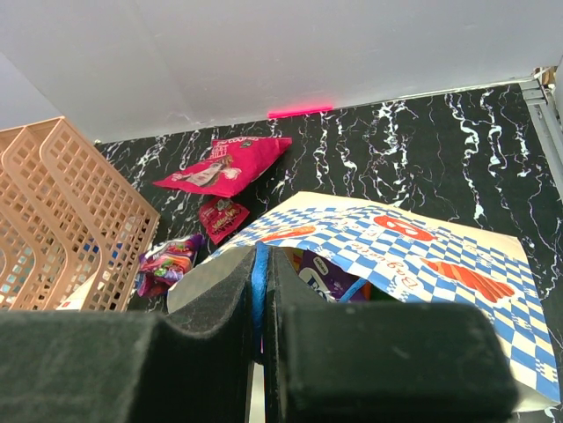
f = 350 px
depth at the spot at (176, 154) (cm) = 86.5
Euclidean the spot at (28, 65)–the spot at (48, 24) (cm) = 16.2
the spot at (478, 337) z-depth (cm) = 3.3
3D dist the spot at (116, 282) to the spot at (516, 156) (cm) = 71.9
